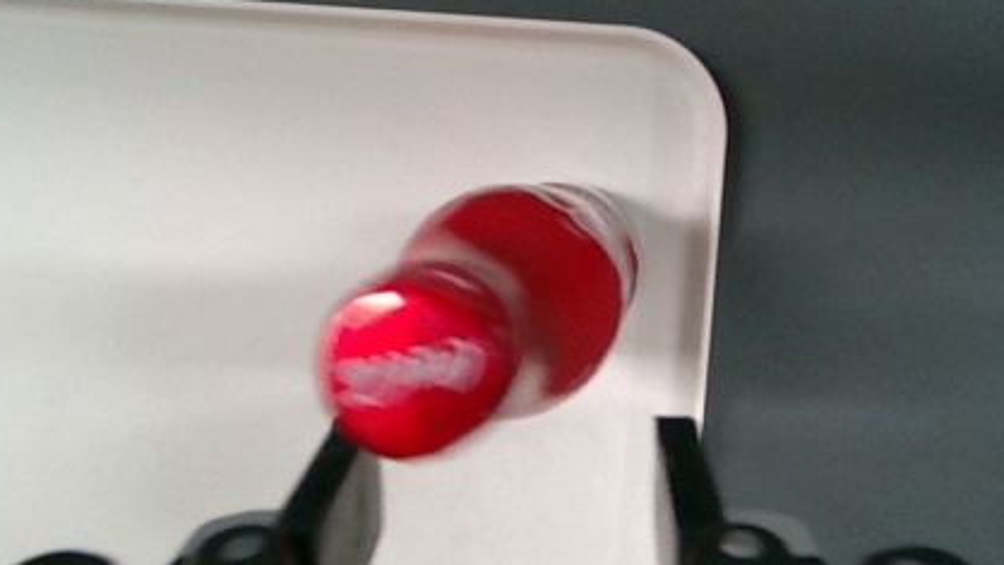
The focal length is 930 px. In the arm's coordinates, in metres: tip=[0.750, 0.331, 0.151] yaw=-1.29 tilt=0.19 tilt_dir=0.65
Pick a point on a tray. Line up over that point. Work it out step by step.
Tray: at (70, 215)
Going straight down, the gripper lands at: (569, 325)
Error right in the image ≈ -0.178 m
Error up in the image ≈ 0.040 m
Image right, in the arm's axes = (cos(yaw), sin(yaw)) = (cos(-1.29), sin(-1.29)) = (0.277, -0.961)
Image up, in the arm's axes = (-sin(yaw), cos(yaw)) = (0.961, 0.277)
Move = error right · image right + error up · image up = -0.178 · (0.277, -0.961) + 0.040 · (0.961, 0.277) = (-0.011, 0.182) m
Target = tip + move = (0.750, 0.331) + (-0.011, 0.182) = (0.739, 0.513) m
Length of the move = √((-0.011)² + 0.182²) = 0.182 m
Already lined up (within 0.02 m)? 0.182 ≥ 0.02, so no
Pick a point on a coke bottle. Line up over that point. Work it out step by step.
Coke bottle: at (481, 323)
Going straight down, the gripper lands at: (569, 325)
Error right in the image ≈ 0.000 m
Error up in the image ≈ 0.027 m
Image right, in the arm's axes = (cos(yaw), sin(yaw)) = (cos(-1.29), sin(-1.29)) = (0.277, -0.961)
Image up, in the arm's axes = (-sin(yaw), cos(yaw)) = (0.961, 0.277)
Move = error right · image right + error up · image up = 0.000 · (0.277, -0.961) + 0.027 · (0.961, 0.277) = (0.026, 0.007) m
Target = tip + move = (0.750, 0.331) + (0.026, 0.007) = (0.776, 0.338) m
Length of the move = √(0.026² + 0.007²) = 0.027 m
Already lined up (within 0.02 m)? 0.027 ≥ 0.02, so no
